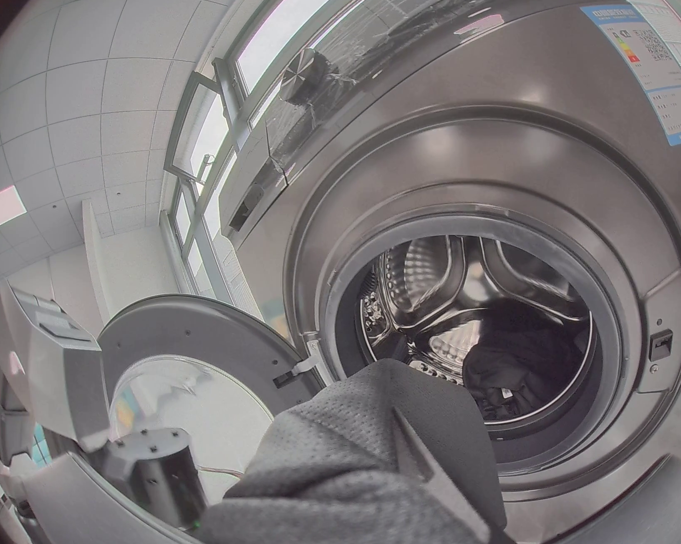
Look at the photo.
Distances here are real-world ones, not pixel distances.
dist point (x=504, y=261) to point (x=268, y=163):
412 millimetres.
distance from camera to point (x=181, y=229):
3022 millimetres.
real distance point (x=203, y=337) to point (x=181, y=229):
3692 millimetres.
